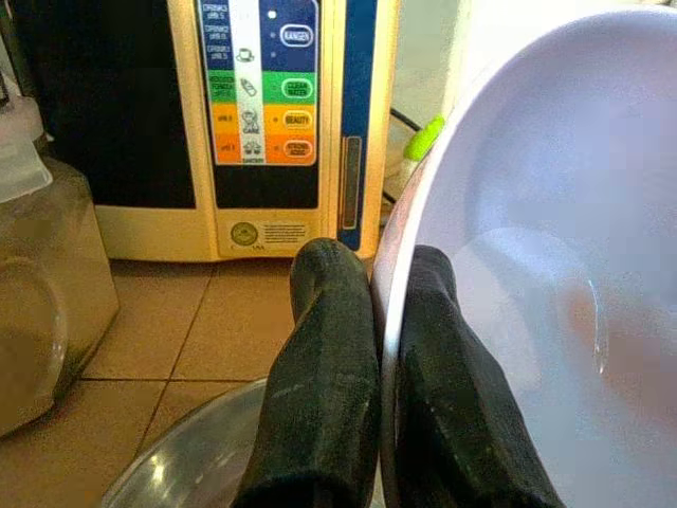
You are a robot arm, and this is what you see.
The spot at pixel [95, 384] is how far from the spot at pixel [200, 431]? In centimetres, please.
8.8cm.
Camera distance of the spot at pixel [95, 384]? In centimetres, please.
23.9cm.
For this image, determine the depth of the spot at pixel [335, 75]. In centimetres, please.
26.1cm.
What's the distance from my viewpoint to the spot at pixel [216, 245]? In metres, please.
0.309m.
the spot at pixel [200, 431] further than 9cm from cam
Yes.
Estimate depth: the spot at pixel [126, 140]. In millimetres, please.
268mm.
